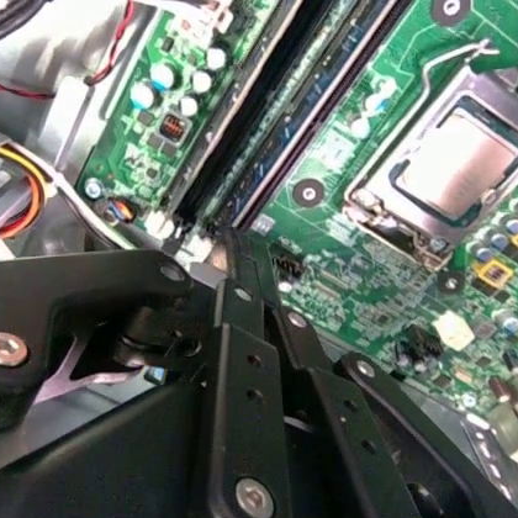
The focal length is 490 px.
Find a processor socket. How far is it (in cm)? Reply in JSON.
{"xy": [429, 188], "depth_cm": 18.1}
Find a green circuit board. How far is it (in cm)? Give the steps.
Location: (147, 142)
Edge pixels: (136, 65), (217, 115)
Size in the image = √((217 − 136)² + (115 − 65)²) = 95 px
Actual size ≈ 3.4 cm
Depth = focal length × actual size ÷ size in the image = 490 × 3.4 ÷ 95 = 17.5 cm
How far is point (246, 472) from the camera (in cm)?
6.8
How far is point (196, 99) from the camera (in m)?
0.166
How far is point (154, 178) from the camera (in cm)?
19.4
